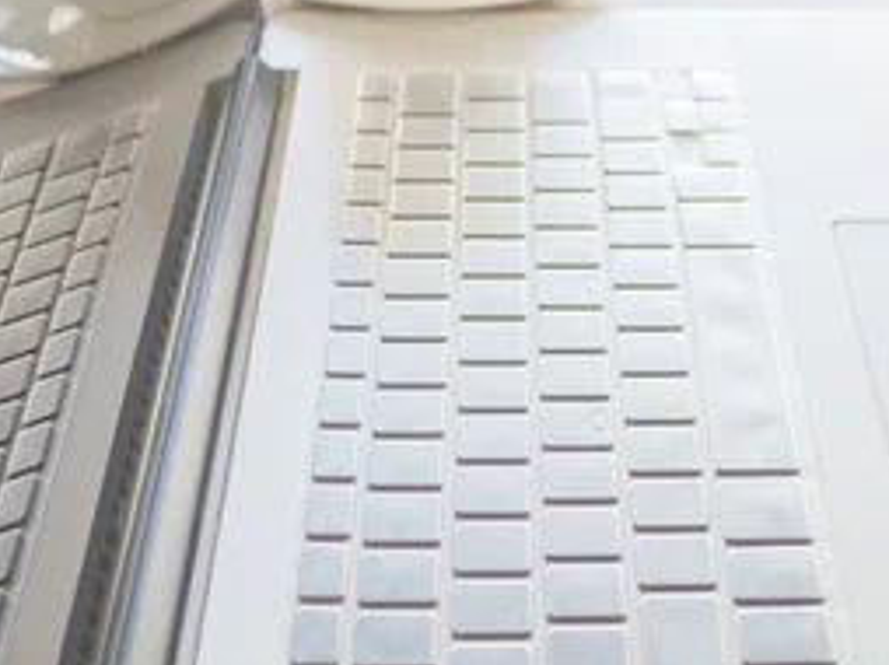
**Question:** Find the depth of the laptop keyboard at column 554, row 428. (in metres) Number only.
**Answer:** 0.667

**Question:** How far into the scene is the laptop key at column 740, row 365, counting from the camera? (in metres) Number only.
**Answer:** 0.689

